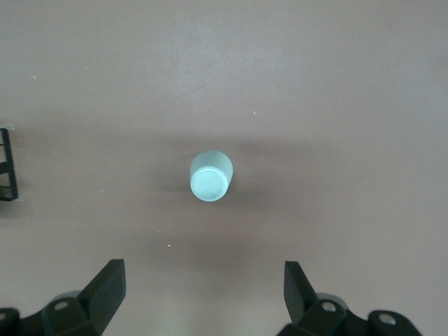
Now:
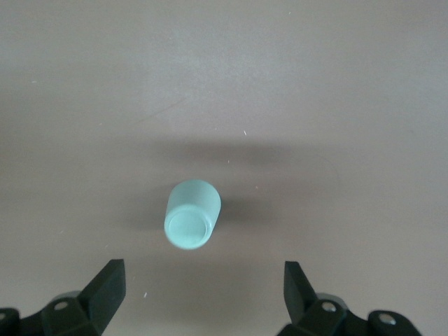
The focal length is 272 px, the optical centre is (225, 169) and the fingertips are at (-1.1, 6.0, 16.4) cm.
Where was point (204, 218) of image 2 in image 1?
[222, 177]
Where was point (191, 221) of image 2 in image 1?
[212, 178]
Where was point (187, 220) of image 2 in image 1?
[208, 178]
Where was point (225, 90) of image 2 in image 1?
[239, 77]
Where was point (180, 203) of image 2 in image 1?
[202, 165]
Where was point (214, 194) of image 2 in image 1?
[229, 162]
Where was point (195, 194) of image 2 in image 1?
[215, 159]
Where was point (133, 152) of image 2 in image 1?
[163, 127]
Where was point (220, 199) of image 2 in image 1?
[233, 168]
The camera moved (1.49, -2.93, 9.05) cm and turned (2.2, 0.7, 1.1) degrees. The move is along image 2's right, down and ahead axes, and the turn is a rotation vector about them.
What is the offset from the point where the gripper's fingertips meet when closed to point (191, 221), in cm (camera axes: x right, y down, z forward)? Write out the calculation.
Same point in image 1: (212, 178)
Lens distortion: small
With the camera's turn undone = (212, 178) rotated by (-2.2, -0.7, -1.1) degrees = (209, 189)
Shift in y = 189 - 221 = -32 px
Pixels from centre = 189 - 169 = 20 px
Depth = (focal length · move down - pixels from centre · move ahead) / shift = (272 · (-2.93) - 20 · 9.05) / (-32) = (-796.96 - 181) / (-32) = -977.96 / (-32) = 30.6 cm
Right of the camera = (x - centre x) · depth / focal length = (191 - 225) · 30.6 / 272 = -3.8 cm
Down from the camera = (y - centre y) · depth / focal length = (221 - 169) · 30.6 / 272 = 5.9 cm
Offset = (right, down, depth) - fingertips = (-3.8, 5.9, 30.6) - (-1.1, 6.0, 16.4) = (-2.7, -0.1, 14.2) cm
Is that point where the fingertips would close? no
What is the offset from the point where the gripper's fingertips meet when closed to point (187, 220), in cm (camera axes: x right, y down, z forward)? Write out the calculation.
Same point in image 1: (208, 178)
Lens distortion: small
With the camera's turn undone = (208, 178) rotated by (-2.2, -0.7, -1.1) degrees = (205, 189)
Shift in y = 189 - 220 = -31 px
Pixels from centre = 189 - 169 = 20 px
Depth = (focal length · move down - pixels from centre · move ahead) / shift = (272 · (-2.93) - 20 · 9.05) / (-31) = (-796.96 - 181) / (-31) = -977.96 / (-31) = 31.5 cm
Right of the camera = (x - centre x) · depth / focal length = (187 - 225) · 31.5 / 272 = -4.4 cm
Down from the camera = (y - centre y) · depth / focal length = (220 - 169) · 31.5 / 272 = 5.9 cm
Offset = (right, down, depth) - fingertips = (-4.4, 5.9, 31.5) - (-1.1, 6.0, 16.4) = (-3.3, -0.1, 15.1) cm
Is that point where the fingertips would close? no
